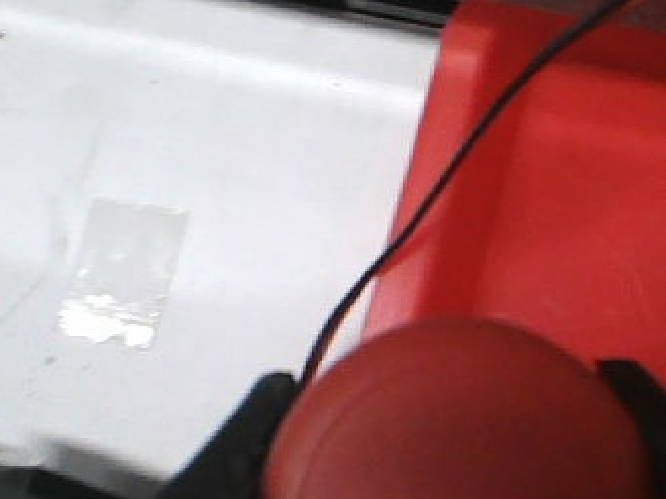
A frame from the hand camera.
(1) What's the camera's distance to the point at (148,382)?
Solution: 285 millimeters
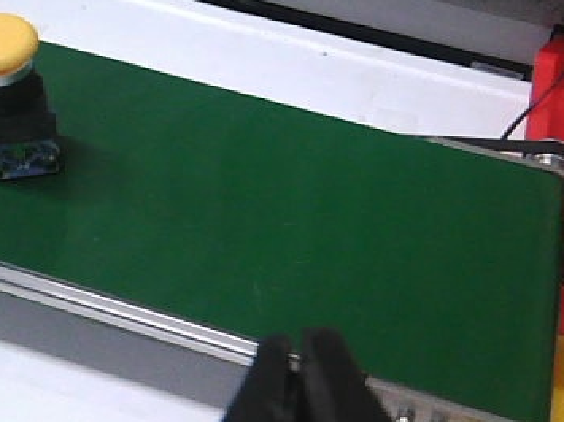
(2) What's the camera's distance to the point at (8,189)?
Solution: 378 millimeters
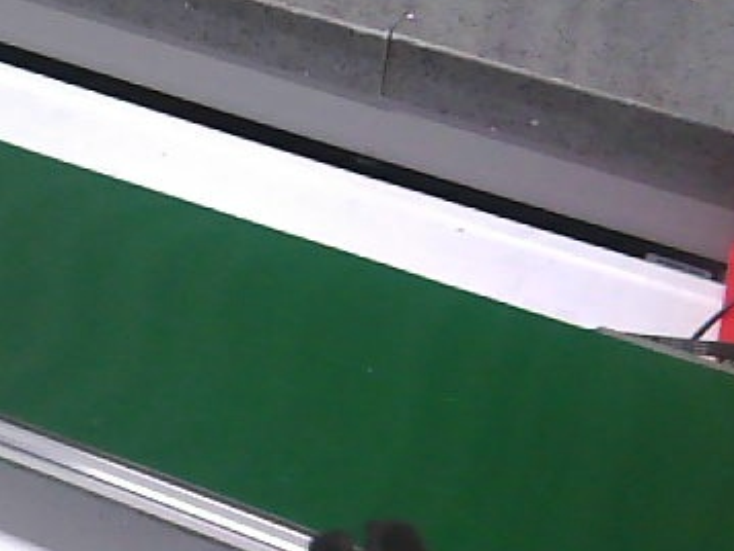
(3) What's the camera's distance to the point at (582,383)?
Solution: 406 millimeters
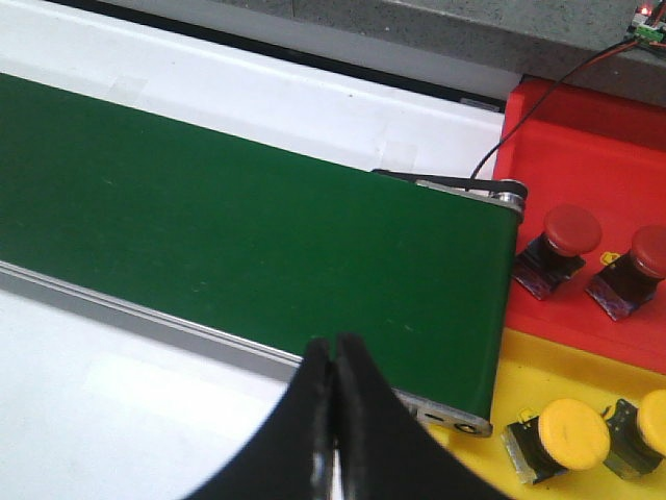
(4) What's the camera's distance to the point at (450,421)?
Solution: 300 millimeters
